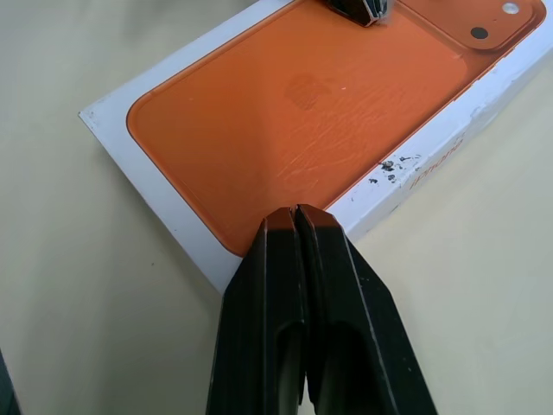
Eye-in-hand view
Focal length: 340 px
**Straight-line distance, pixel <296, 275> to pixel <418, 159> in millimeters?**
I get 68 mm.

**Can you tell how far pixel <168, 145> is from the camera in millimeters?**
The depth is 110 mm.

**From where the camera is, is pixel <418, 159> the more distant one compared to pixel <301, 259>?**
yes

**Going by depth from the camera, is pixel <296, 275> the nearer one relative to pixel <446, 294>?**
yes

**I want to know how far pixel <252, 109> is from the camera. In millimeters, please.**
Maybe 119 mm.

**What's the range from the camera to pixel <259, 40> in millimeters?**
Estimated at 131 mm.

